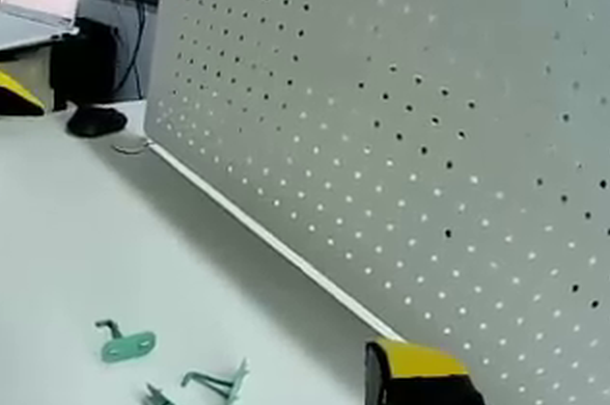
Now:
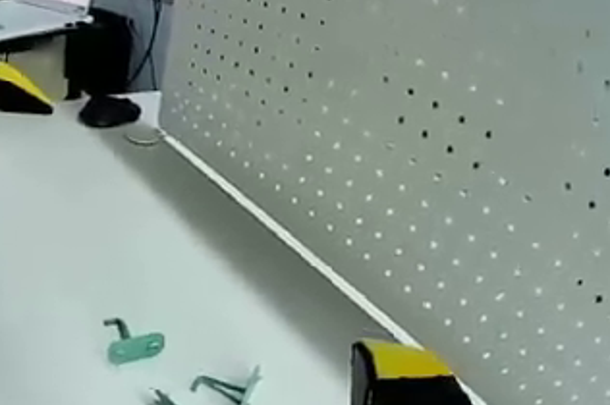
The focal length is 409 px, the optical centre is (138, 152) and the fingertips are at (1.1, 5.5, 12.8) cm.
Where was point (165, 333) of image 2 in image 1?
[156, 332]
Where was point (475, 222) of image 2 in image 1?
[451, 219]
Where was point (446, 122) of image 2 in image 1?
[420, 124]
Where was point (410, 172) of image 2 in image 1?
[387, 173]
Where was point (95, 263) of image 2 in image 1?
[86, 267]
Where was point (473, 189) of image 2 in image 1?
[448, 188]
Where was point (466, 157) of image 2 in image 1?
[440, 157]
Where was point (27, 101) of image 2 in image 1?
[23, 105]
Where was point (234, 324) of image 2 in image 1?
[221, 322]
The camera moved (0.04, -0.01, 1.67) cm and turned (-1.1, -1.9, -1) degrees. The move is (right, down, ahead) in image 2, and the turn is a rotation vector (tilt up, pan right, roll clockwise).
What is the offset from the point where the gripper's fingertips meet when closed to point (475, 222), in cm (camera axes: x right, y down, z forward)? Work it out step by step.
Match in image 1: (451, 219)
Lens distortion: too large to triangulate
Depth by eye ≈ 23.2 cm
Right of the camera ≈ 26.0 cm
Down from the camera ≈ 5.4 cm
Offset = (right, down, depth) - fingertips = (26.0, 5.4, 23.2) - (1.1, 5.5, 12.8) = (24.9, -0.1, 10.4) cm
Is that point where the fingertips would close? no
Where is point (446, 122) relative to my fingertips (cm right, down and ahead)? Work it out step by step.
Match in image 1: (420, 124)
Lens distortion: too large to triangulate
Depth by eye ≈ 24.8 cm
Right of the camera ≈ 23.6 cm
Down from the camera ≈ -2.3 cm
Offset = (right, down, depth) - fingertips = (23.6, -2.3, 24.8) - (1.1, 5.5, 12.8) = (22.5, -7.8, 12.0) cm
Is that point where the fingertips would close? no
